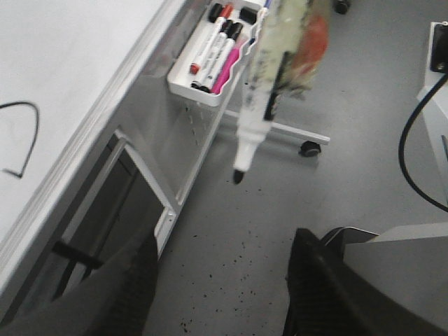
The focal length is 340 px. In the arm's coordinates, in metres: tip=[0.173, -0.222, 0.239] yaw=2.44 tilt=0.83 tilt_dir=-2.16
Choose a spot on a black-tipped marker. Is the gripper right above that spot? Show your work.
Black-tipped marker: pixel (239, 175)
Spot straight below the gripper: (253, 320)
Gap right in the picture ≈ 0.004 m
Gap up in the picture ≈ 0.035 m
Picture right, in the arm's axes = (cos(yaw), sin(yaw)) = (cos(2.44), sin(2.44)) = (-0.764, 0.645)
Picture up, in the arm's axes = (-sin(yaw), cos(yaw)) = (-0.645, -0.764)
Move = gap right × picture right + gap up × picture up = 0.004 × (-0.764, 0.645) + 0.035 × (-0.645, -0.764) = (-0.026, -0.024) m
New position = tip + move = (0.173, -0.222) + (-0.026, -0.024) = (0.147, -0.246) m
Distance to move = √((-0.026)² + (-0.024)²) = 0.035 m
Lined up (within 0.02 m)? 0.035 ≥ 0.02, so no
